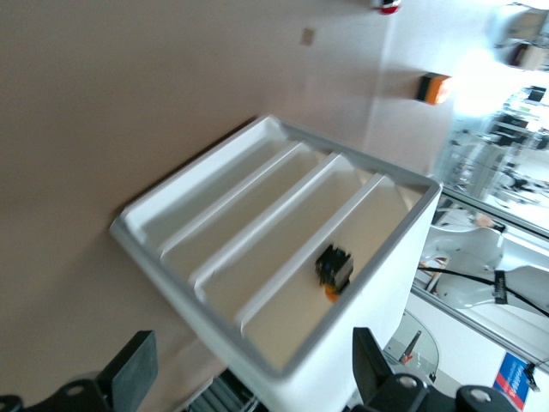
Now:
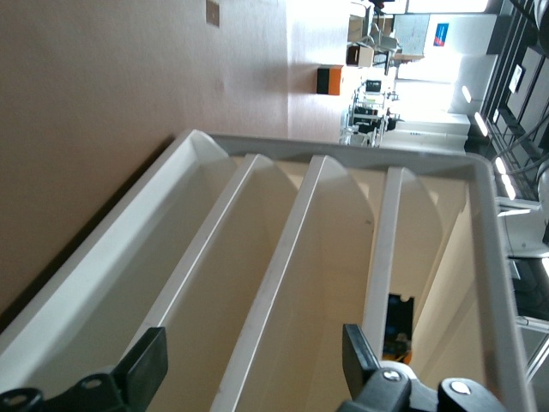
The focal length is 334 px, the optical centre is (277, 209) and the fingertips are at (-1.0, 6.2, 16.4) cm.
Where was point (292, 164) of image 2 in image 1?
[322, 154]
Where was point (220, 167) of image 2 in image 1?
[279, 145]
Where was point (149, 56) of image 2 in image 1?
[250, 66]
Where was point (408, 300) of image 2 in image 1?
[346, 254]
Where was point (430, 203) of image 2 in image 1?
[401, 205]
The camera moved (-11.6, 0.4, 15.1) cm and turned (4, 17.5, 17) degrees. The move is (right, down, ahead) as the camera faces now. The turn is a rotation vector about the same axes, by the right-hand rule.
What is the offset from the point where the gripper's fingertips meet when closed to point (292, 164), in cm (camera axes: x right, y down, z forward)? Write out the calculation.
Match in image 1: (322, 154)
Lens distortion: small
Without the rotation = (322, 154) rotated by (-4, -17.5, -17) degrees = (206, 181)
Parallax in x = 206 - 292 = -86 px
Pixels from centre = 206 - 277 = -71 px
Depth = (focal length * move right - pixels from centre * move ahead) / parallax = (334 * (-11.6) - (-71) * 15.1) / (-86) = (-3874.4 - (-1072.1)) / (-86) = -2802.3 / (-86) = 32.6 cm
Right of the camera = (x - centre x) * depth / focal length = (292 - 277) * 32.6 / 334 = 1.5 cm
Down from the camera = (y - centre y) * depth / focal length = (164 - 209) * 32.6 / 334 = -4.4 cm
Offset = (right, down, depth) - fingertips = (1.5, -4.4, 32.6) - (-1.0, 6.2, 16.4) = (2.5, -10.6, 16.2) cm
Is that point where the fingertips would close? no
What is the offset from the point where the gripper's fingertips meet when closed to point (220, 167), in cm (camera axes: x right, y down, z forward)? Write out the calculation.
Match in image 1: (279, 145)
Lens distortion: small
Without the rotation = (279, 145) rotated by (-4, -17.5, -17) degrees = (159, 184)
Parallax in x = 159 - 220 = -61 px
Pixels from centre = 159 - 277 = -118 px
Depth = (focal length * move right - pixels from centre * move ahead) / parallax = (334 * (-11.6) - (-118) * 15.1) / (-61) = (-3874.4 - (-1781.8)) / (-61) = -2092.6 / (-61) = 34.3 cm
Right of the camera = (x - centre x) * depth / focal length = (220 - 277) * 34.3 / 334 = -5.9 cm
Down from the camera = (y - centre y) * depth / focal length = (167 - 209) * 34.3 / 334 = -4.3 cm
Offset = (right, down, depth) - fingertips = (-5.9, -4.3, 34.3) - (-1.0, 6.2, 16.4) = (-4.9, -10.5, 17.9) cm
Is that point where the fingertips would close? no
